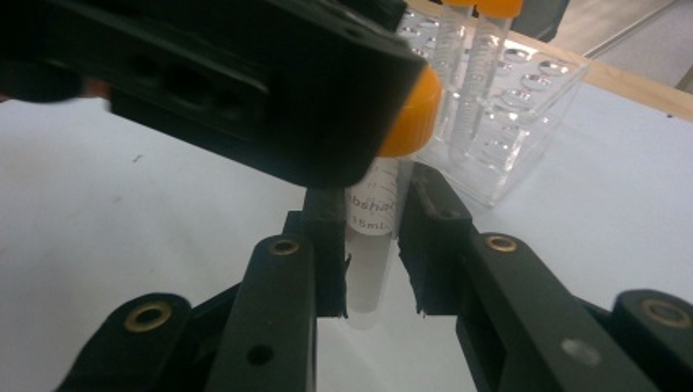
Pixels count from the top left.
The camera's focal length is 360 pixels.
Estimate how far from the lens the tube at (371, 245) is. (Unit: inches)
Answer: 3.8 in.
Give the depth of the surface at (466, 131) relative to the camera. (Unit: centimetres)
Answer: 22.4 cm.
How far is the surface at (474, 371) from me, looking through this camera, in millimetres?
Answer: 73 mm.
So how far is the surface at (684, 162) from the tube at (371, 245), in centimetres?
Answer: 30.3 cm.
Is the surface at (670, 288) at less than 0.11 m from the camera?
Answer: No.
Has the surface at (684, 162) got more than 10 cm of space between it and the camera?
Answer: Yes.
